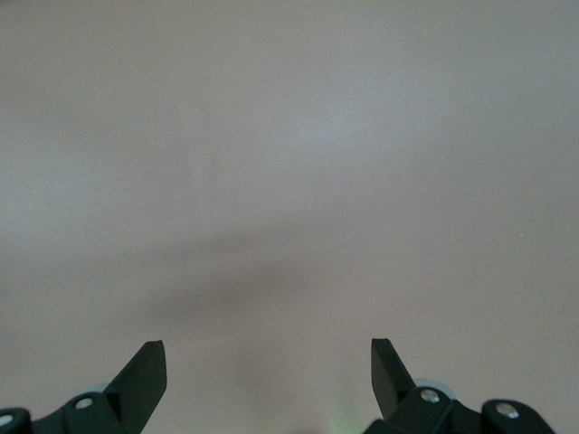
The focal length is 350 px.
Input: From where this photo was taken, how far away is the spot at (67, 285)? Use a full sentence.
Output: Looking through the camera, the spot at (67, 285) is about 0.672 m away.
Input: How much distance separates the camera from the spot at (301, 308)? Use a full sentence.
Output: The photo places the spot at (301, 308) at a depth of 0.668 m.
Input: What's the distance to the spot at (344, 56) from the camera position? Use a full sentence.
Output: Relative to the camera, the spot at (344, 56) sits at a depth of 0.604 m.
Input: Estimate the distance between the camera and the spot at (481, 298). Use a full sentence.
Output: The photo places the spot at (481, 298) at a depth of 0.656 m.
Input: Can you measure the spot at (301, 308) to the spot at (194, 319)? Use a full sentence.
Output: The 3D distance between the spot at (301, 308) and the spot at (194, 319) comes to 0.209 m.
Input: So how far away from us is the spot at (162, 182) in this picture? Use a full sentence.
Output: Measured from the camera, the spot at (162, 182) is 0.640 m away.
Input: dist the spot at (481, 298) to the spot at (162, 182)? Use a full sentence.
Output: Taking depth into account, the spot at (481, 298) and the spot at (162, 182) are 0.634 m apart.
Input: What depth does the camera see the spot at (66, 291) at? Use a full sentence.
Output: The estimated depth of the spot at (66, 291) from the camera is 0.674 m.
